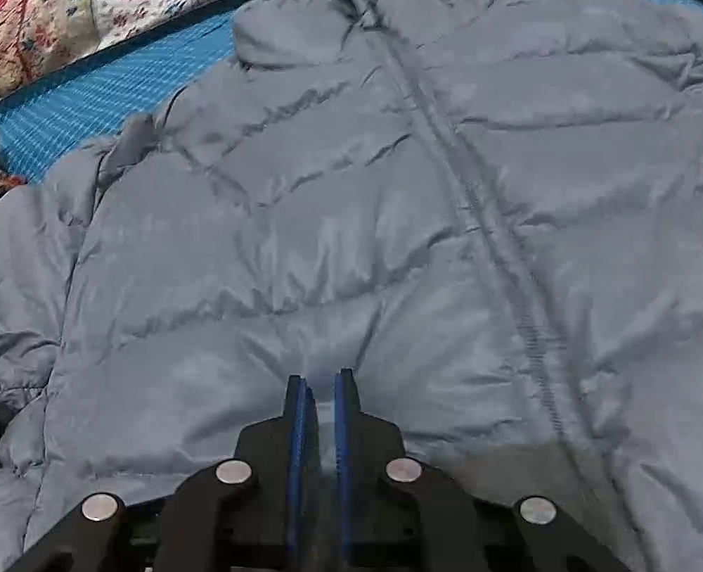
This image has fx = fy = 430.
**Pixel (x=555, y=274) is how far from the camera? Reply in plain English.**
Along the camera's viewing axis, pixel (x=555, y=274) is 11.3 cm out.

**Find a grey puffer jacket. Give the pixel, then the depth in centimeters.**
(x=389, y=195), 14.5 cm

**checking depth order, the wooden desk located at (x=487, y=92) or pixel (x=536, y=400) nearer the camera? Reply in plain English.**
There isn't a wooden desk in this view.

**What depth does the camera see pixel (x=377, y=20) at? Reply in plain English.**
Pixel (x=377, y=20) is at a depth of 20.7 cm.

